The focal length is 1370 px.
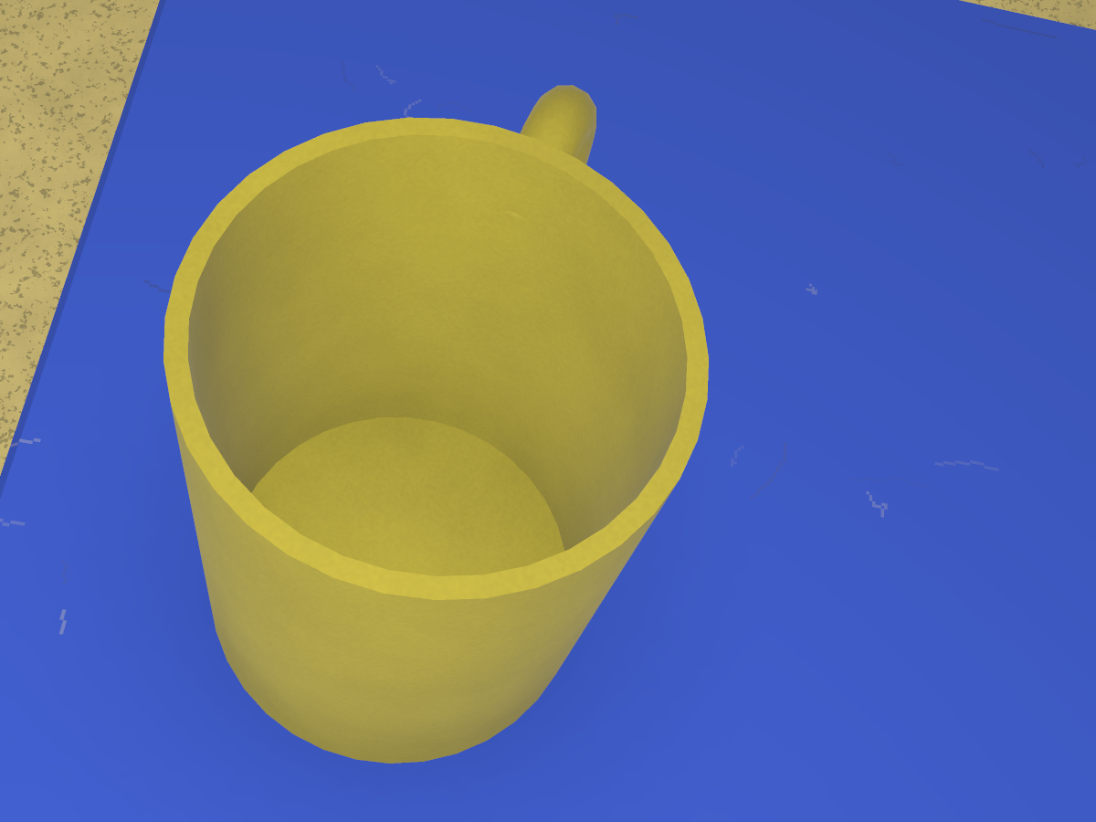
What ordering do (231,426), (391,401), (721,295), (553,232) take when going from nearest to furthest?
(553,232) → (231,426) → (391,401) → (721,295)

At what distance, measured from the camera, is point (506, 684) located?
0.21 meters

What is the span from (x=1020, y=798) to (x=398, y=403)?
14.4 centimetres

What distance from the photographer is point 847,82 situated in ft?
1.12

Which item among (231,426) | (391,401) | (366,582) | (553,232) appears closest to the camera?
(366,582)

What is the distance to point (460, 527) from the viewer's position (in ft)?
0.88

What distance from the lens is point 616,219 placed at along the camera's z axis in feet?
0.64

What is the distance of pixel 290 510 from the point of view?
0.27m

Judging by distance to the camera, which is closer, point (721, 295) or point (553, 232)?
point (553, 232)

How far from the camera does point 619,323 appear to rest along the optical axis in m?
0.21

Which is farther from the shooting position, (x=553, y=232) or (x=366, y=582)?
(x=553, y=232)

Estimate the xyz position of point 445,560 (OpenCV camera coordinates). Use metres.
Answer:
(-0.020, 0.029, 0.266)

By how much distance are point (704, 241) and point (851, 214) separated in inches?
1.50

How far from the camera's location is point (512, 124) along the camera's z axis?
12.53 inches

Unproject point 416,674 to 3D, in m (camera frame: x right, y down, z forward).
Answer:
(-0.019, 0.038, 0.195)

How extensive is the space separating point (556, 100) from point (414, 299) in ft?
0.14

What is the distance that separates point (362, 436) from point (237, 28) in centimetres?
10.9

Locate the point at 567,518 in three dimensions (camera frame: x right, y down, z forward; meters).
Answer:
(0.004, 0.021, 0.264)

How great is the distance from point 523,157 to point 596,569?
0.200 ft

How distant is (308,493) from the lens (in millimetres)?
267

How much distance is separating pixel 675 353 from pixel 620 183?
13.4 centimetres

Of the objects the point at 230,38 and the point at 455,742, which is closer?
the point at 455,742

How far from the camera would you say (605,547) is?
0.560 feet
